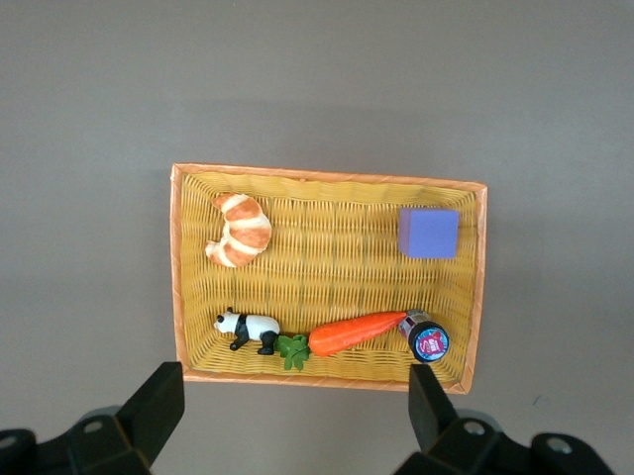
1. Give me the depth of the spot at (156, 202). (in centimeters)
Roughly 53.6 centimeters from the viewpoint.
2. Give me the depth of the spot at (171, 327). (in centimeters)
Roughly 56.1 centimeters from the viewpoint.
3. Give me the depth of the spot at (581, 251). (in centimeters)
Roughly 56.1 centimeters from the viewpoint.
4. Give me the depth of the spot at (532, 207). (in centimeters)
Roughly 55.0 centimeters from the viewpoint.
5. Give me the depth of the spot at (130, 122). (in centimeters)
Roughly 52.1 centimeters from the viewpoint.
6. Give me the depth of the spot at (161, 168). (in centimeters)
Roughly 53.0 centimeters from the viewpoint.
